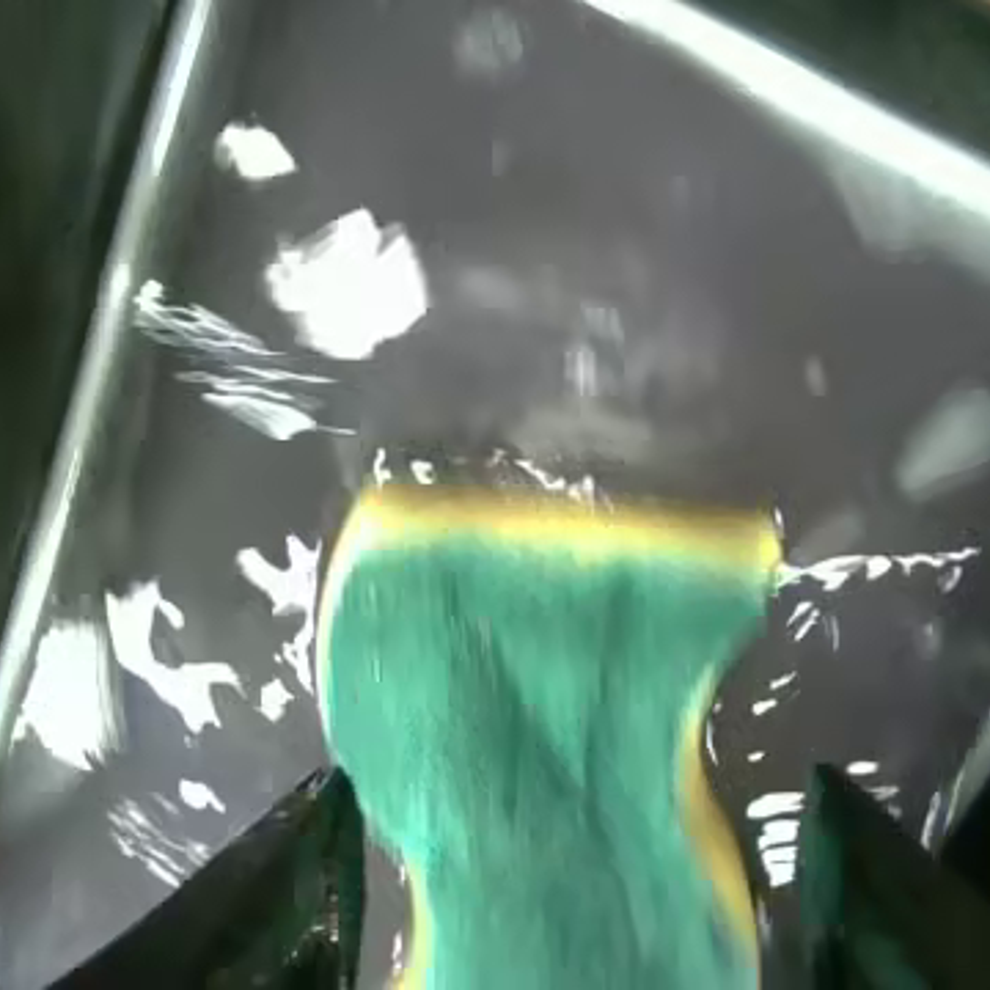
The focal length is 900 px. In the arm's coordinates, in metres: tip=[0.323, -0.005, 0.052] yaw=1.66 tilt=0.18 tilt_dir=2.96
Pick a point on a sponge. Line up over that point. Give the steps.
Sponge: at (540, 719)
Where the gripper would land: (563, 641)
Gap right in the picture: about -0.004 m
Gap up in the picture: about -0.011 m
Picture right, in the arm's axes = (cos(yaw), sin(yaw)) = (cos(1.66), sin(1.66)) = (-0.089, 0.996)
Picture up, in the arm's axes = (-sin(yaw), cos(yaw)) = (-0.996, -0.089)
Move = gap right * picture right + gap up * picture up = -0.004 * (-0.089, 0.996) + (-0.011) * (-0.996, -0.089) = (0.011, -0.003) m
New position = tip + move = (0.323, -0.005) + (0.011, -0.003) = (0.334, -0.008) m
Distance to move = sqrt(0.011^2 + (-0.003)^2) = 0.011 m
Lined up to begin with (within 0.02 m)? 0.011 < 0.02, so yes
